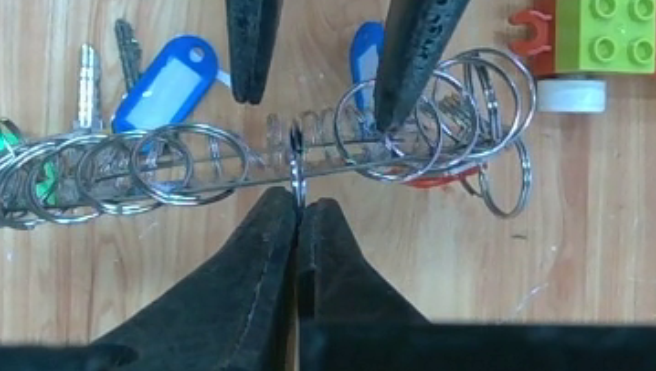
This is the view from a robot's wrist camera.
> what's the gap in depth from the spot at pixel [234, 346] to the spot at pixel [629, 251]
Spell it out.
twenty-seven centimetres
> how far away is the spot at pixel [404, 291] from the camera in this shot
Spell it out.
thirty-two centimetres
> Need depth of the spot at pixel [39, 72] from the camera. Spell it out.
twenty-eight centimetres
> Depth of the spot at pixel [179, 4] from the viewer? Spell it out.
twenty-nine centimetres
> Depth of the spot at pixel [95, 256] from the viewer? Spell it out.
twenty-nine centimetres
